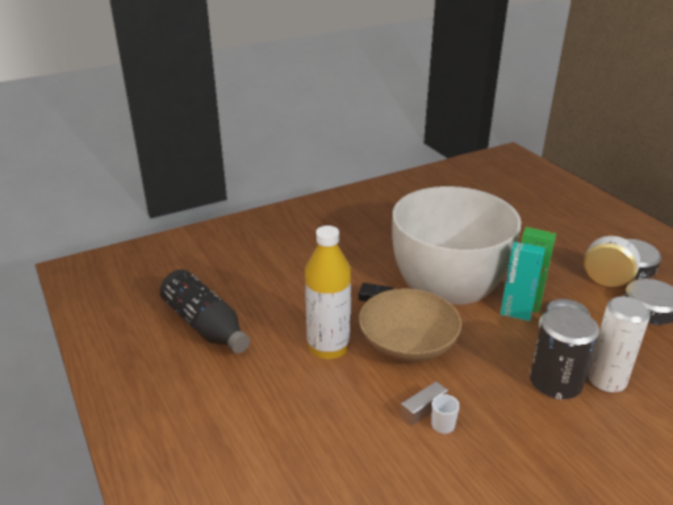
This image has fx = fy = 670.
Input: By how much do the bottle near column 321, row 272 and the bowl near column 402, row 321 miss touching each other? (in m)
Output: 0.014
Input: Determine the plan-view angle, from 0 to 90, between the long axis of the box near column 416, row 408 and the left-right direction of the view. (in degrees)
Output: 39
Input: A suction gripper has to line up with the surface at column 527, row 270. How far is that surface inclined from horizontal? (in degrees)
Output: 90
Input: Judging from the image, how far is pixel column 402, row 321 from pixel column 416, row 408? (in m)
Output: 0.202
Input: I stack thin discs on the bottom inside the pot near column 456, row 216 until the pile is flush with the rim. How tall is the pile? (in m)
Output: 0.120
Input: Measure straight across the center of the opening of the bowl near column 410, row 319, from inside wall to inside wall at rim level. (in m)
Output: 0.147
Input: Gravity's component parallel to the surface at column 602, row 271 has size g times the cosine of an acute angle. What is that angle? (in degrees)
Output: 0
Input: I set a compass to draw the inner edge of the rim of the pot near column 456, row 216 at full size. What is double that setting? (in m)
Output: 0.200
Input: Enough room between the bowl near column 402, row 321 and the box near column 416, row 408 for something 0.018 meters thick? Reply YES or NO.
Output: YES.
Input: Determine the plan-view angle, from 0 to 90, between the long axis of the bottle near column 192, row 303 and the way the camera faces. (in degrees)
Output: 41
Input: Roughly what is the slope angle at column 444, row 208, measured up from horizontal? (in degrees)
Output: 85
